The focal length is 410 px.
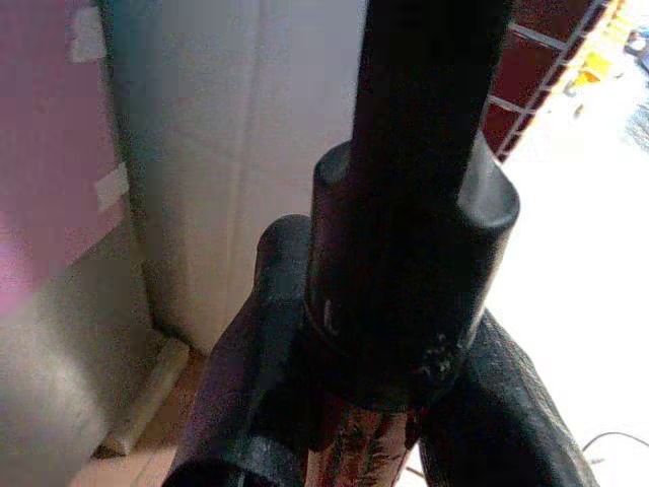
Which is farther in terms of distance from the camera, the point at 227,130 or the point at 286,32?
the point at 227,130

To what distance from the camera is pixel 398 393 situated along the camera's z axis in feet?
0.204

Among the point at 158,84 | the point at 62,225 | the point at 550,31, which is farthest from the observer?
the point at 158,84

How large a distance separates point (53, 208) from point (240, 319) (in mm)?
330

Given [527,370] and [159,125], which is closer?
[527,370]

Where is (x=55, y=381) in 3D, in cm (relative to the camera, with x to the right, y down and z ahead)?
(-30.4, 15.6, 45.9)

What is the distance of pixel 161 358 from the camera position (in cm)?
73.9

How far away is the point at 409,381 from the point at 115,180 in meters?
0.395

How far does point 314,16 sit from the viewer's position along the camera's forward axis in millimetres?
340

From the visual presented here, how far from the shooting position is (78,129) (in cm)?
31.7

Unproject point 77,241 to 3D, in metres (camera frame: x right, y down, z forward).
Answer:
(-0.225, 0.000, 0.370)

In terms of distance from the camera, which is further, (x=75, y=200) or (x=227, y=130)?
(x=227, y=130)

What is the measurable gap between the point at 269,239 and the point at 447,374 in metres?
0.043

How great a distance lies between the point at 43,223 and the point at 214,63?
212 millimetres

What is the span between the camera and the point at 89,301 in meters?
0.449

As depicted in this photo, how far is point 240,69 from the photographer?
0.397m

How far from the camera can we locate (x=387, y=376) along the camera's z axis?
0.060 meters

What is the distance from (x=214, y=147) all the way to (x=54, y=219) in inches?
7.50

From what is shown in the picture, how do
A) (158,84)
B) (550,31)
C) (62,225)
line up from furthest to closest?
(158,84) → (62,225) → (550,31)

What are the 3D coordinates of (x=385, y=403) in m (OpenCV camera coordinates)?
(0.009, 0.025, 0.063)

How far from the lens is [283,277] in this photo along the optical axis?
0.232 ft

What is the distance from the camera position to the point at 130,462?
2.252 ft
